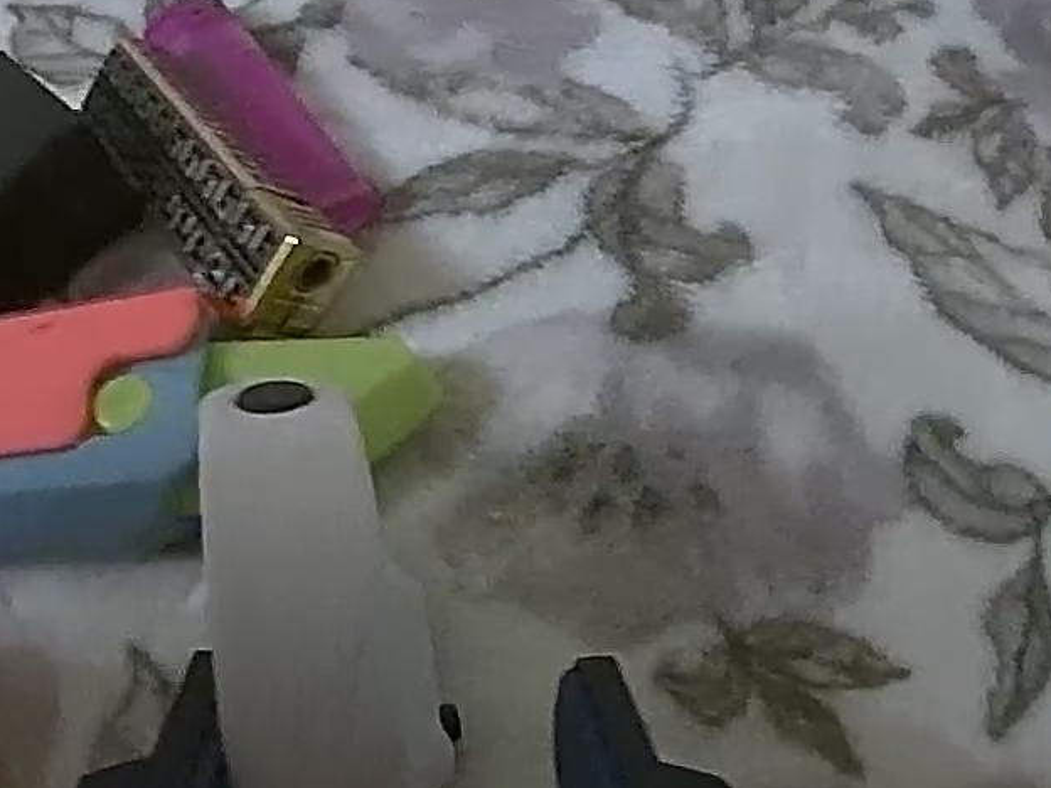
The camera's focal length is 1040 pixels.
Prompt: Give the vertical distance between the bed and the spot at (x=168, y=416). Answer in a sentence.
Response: Relative to the bed, the height of the spot at (x=168, y=416) is 17 mm.

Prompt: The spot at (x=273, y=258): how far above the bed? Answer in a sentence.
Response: Relative to the bed, the height of the spot at (x=273, y=258) is 20 mm.

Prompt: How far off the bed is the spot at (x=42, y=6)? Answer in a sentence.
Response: The spot at (x=42, y=6) is 0 mm above the bed.

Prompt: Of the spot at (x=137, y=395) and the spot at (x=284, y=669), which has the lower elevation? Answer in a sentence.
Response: The one that's lower is the spot at (x=137, y=395).

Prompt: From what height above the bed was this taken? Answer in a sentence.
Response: The camera is 142 mm above the bed.

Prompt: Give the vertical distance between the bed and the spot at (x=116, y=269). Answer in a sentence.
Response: The spot at (x=116, y=269) is 0 mm above the bed.

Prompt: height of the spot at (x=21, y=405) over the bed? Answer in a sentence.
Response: Relative to the bed, the height of the spot at (x=21, y=405) is 19 mm.

